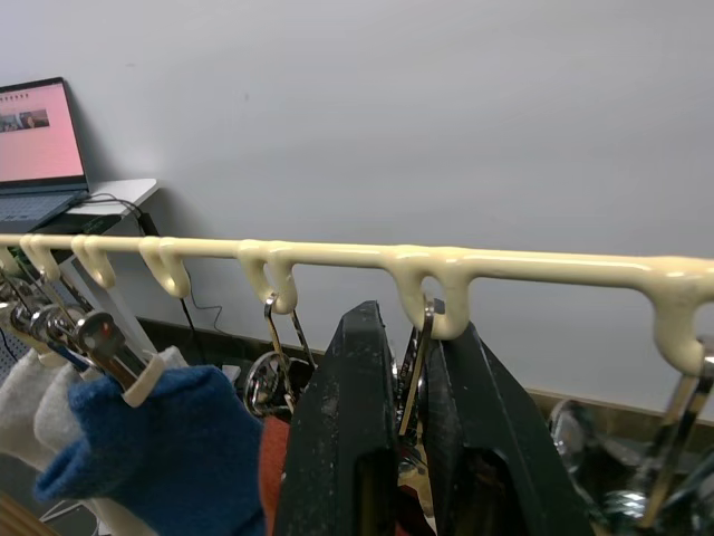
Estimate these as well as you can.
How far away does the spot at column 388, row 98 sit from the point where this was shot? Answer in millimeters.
655 mm
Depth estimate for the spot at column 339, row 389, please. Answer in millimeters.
70 mm
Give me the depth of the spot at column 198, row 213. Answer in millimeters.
960 mm
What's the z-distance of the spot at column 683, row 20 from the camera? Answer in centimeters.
47.4 cm
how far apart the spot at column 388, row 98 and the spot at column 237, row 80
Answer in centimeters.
27.1 cm
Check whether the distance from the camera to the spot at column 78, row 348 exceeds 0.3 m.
nope
